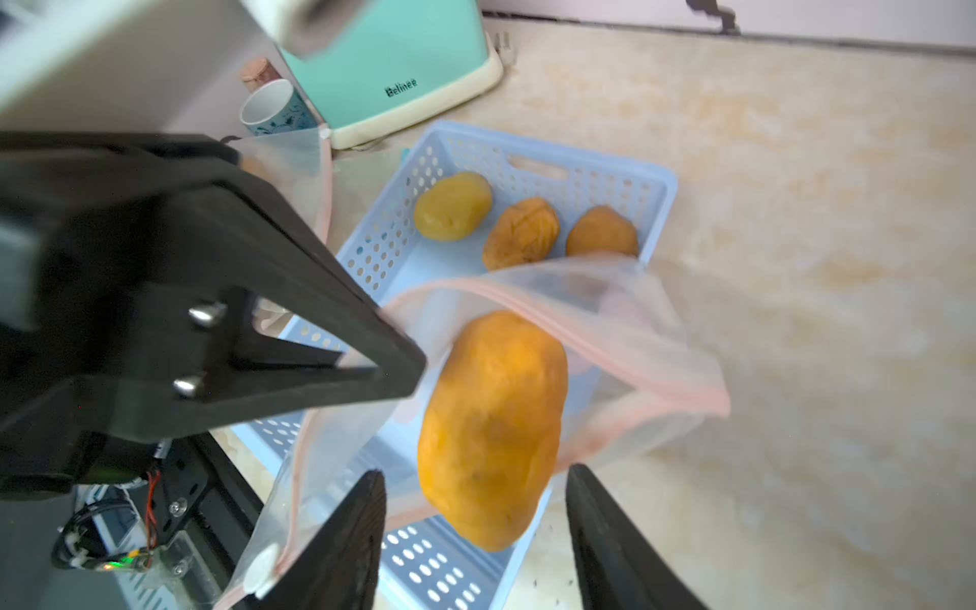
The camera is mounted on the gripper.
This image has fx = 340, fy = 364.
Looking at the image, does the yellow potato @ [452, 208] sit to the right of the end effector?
No
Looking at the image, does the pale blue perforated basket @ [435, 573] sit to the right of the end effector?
No
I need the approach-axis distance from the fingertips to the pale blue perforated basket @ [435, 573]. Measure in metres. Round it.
0.06 metres
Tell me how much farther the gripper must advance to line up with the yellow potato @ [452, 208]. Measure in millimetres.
299 millimetres
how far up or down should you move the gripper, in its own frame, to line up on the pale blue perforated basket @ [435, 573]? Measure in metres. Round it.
Down by 0.16 metres
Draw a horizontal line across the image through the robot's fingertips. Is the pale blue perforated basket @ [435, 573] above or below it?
Below
